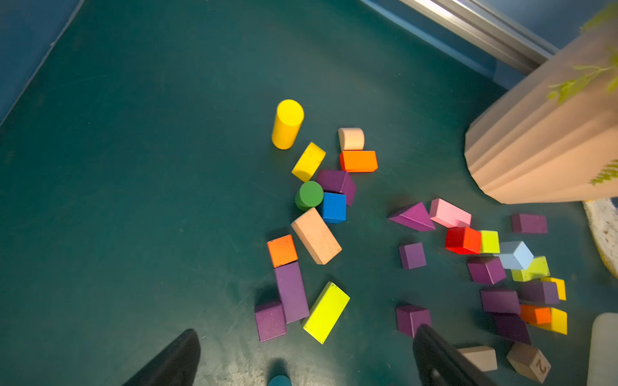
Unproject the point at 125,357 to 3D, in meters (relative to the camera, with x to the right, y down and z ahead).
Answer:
(-0.180, 0.138, 0.217)

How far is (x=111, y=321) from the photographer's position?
0.717 ft

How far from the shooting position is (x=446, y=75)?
38.1 centimetres

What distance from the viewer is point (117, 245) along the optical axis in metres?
0.230

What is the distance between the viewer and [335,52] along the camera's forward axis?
0.334m

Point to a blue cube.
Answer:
(334,207)

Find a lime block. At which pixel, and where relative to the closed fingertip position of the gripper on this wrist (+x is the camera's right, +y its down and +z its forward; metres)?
(325, 313), offset (0.024, 0.063, 0.159)

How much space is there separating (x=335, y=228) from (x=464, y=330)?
0.236m

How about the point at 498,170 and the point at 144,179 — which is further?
the point at 498,170

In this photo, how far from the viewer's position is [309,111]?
30.7cm

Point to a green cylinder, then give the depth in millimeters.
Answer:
(309,195), 256 millimeters

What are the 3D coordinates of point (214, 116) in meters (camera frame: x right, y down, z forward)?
(-0.114, -0.111, 0.275)

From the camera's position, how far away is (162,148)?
0.255m

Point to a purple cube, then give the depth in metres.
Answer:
(269, 320), 0.226 metres

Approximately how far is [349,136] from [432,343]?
259mm

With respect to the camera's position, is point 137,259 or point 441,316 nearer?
point 137,259

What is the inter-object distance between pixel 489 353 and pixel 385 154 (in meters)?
0.300

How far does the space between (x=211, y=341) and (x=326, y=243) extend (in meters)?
0.160

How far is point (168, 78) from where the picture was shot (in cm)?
27.0

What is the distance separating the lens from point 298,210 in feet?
0.922
